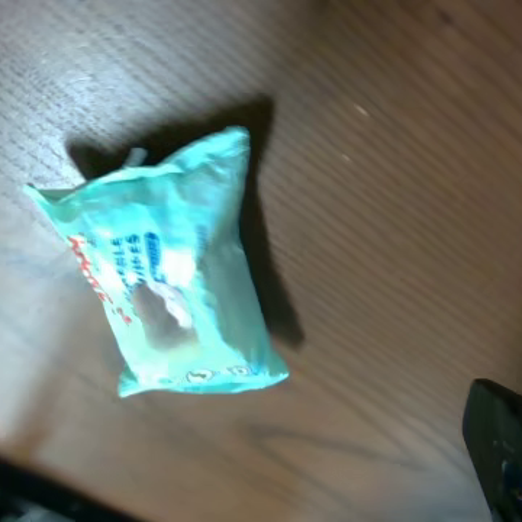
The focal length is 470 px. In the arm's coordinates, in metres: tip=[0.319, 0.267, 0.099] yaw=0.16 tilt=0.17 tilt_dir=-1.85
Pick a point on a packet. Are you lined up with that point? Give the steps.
Packet: pixel (145, 222)
Spot straight below the gripper: (228, 230)
Gap right in the picture ≈ -0.027 m
Gap up in the picture ≈ 0.005 m
Picture right, in the arm's axes = (cos(yaw), sin(yaw)) = (cos(0.16), sin(0.16)) = (0.987, 0.159)
Picture up, in the arm's axes = (-sin(yaw), cos(yaw)) = (-0.159, 0.987)
Move = gap right × picture right + gap up × picture up = -0.027 × (0.987, 0.159) + 0.005 × (-0.159, 0.987) = (-0.027, 0.001) m
Goal = tip + move = (0.319, 0.267) + (-0.027, 0.001) = (0.292, 0.268) m
Distance to move = √((-0.027)² + 0.001²) = 0.027 m
Lined up (within 0.02 m)? 0.027 ≥ 0.02, so no
